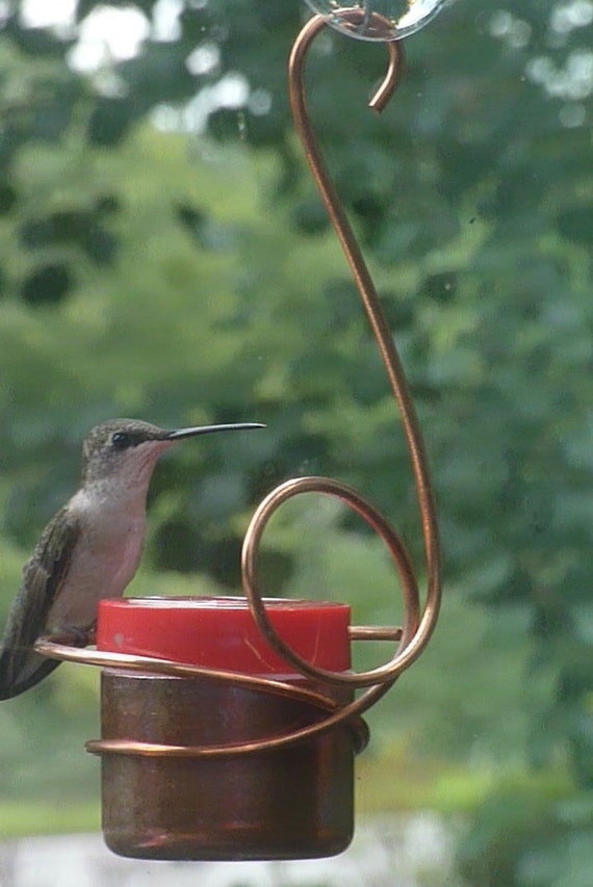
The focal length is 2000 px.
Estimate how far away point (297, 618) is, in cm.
37.7
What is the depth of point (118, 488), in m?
0.418
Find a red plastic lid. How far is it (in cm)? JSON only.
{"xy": [226, 632], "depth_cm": 37.6}
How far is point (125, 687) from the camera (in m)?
0.385
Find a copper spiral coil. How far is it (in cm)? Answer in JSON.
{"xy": [332, 488], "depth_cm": 38.4}
